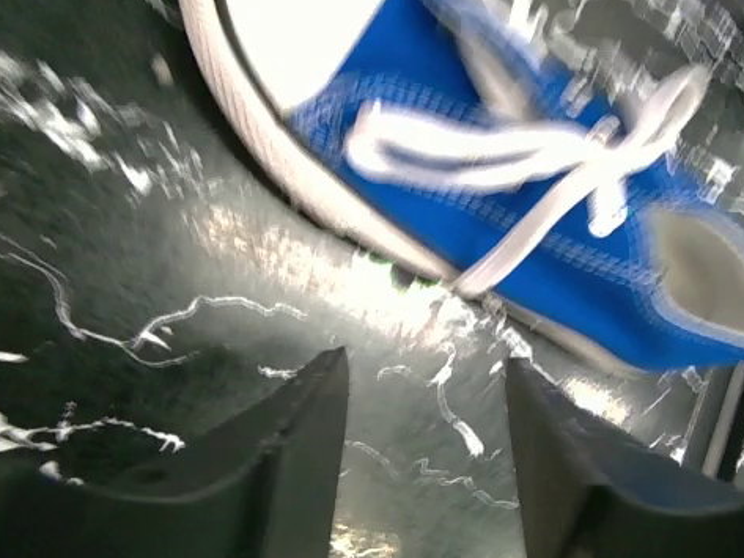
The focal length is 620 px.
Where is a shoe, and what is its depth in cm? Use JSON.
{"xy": [409, 118], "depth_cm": 19.4}
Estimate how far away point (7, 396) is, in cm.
18.2
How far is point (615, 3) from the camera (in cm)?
28.6
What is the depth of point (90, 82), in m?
0.19
